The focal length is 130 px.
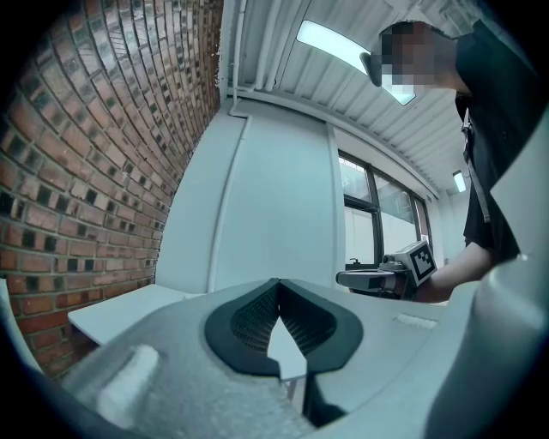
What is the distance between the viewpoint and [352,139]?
1.512m

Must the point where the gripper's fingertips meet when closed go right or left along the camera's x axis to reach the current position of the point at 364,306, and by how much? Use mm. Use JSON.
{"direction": "right", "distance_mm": 39}

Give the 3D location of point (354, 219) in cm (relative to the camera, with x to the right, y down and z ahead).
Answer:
(102.9, 5.5, 154.2)

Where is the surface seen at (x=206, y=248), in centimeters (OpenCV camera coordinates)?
(-45.5, 21.3, 77.7)

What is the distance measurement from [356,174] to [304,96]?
1349 mm

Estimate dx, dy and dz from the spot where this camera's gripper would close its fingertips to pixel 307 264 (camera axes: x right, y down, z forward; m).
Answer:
(0.226, 0.309, 0.802)

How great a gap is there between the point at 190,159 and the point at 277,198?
78.4 cm

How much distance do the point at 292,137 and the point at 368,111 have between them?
1.290m

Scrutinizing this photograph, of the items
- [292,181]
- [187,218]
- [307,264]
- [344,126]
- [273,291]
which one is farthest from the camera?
[344,126]

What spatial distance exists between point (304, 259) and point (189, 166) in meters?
1.154

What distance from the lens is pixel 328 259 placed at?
96.3 cm

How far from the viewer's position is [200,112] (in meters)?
0.798

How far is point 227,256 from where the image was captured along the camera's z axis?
79.7cm

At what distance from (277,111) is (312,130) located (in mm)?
482

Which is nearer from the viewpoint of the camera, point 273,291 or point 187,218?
point 273,291

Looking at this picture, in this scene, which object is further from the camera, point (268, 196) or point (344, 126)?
point (344, 126)

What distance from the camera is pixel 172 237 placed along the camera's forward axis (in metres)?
0.736

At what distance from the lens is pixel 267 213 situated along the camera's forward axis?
3.078 feet

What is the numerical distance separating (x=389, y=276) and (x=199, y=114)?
4.539 feet

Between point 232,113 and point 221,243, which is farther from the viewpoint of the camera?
point 232,113

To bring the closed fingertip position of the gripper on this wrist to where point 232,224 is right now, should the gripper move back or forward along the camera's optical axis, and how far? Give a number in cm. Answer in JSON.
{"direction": "forward", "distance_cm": 74.8}

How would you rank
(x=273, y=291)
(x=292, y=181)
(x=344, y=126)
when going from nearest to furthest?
1. (x=273, y=291)
2. (x=292, y=181)
3. (x=344, y=126)

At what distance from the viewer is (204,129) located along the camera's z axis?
98.2 centimetres

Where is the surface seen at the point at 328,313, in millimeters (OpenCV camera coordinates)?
(26, 49, 53)

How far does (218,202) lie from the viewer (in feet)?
2.863

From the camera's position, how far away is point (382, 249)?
1.447m

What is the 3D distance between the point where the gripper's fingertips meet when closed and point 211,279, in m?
0.810
